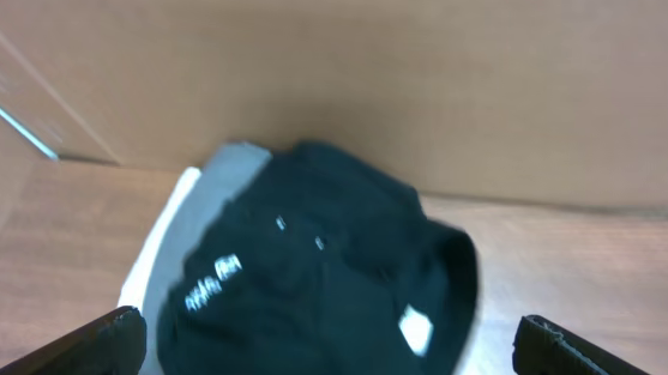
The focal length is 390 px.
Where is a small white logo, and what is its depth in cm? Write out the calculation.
Position in the image: (228, 267)
Edges: (187, 309), (236, 256)
Size in the image = sqrt((236 - 187)^2 + (309 - 256)^2) = 72 px
True size ≈ 5.7 cm
Distance from the camera = focal length * true size / size in the image = 390 * 5.7 / 72 = 30.9 cm
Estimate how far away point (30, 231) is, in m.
0.518
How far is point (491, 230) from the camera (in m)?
0.528
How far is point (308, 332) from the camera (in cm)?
31.9
